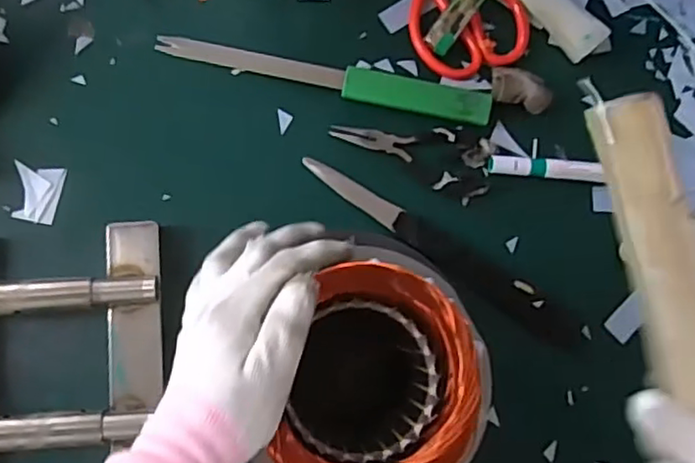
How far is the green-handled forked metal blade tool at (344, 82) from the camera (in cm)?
51.0
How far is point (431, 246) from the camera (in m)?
0.486
